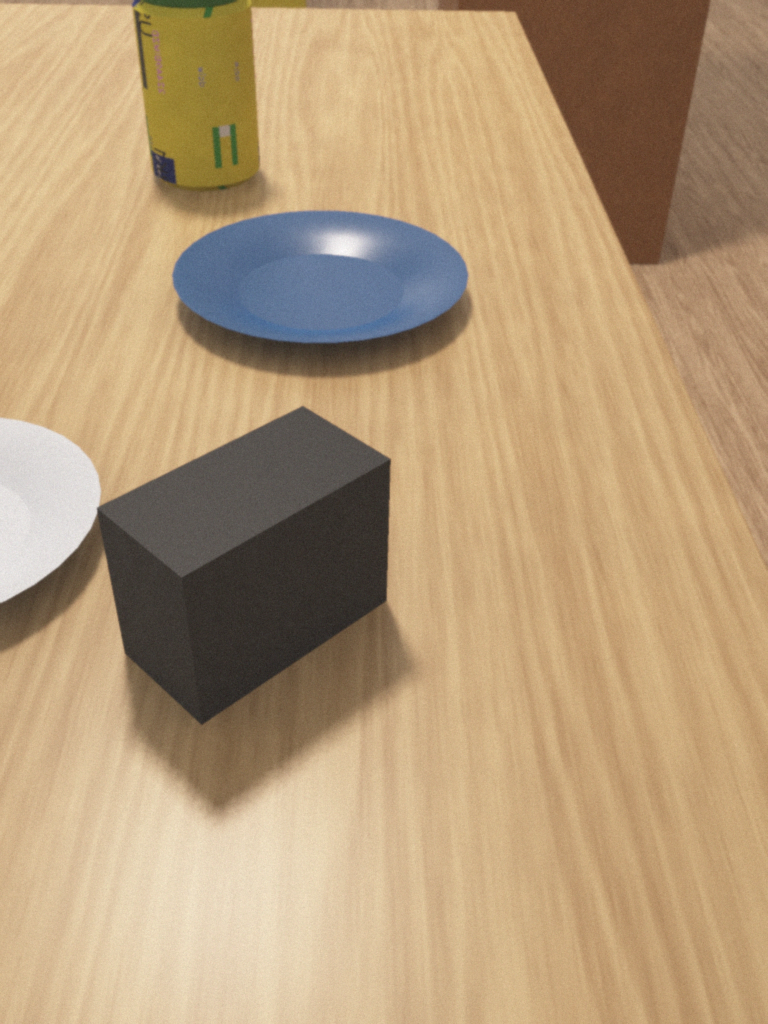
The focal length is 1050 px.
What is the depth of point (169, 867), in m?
0.35
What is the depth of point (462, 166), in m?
0.86
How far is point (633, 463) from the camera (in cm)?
53.9
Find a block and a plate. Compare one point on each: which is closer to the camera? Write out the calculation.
Block: at (248, 558), depth ≈ 37.4 cm
Plate: at (320, 276), depth ≈ 68.8 cm
Depths: 37.4 < 68.8
Closer to the camera: block
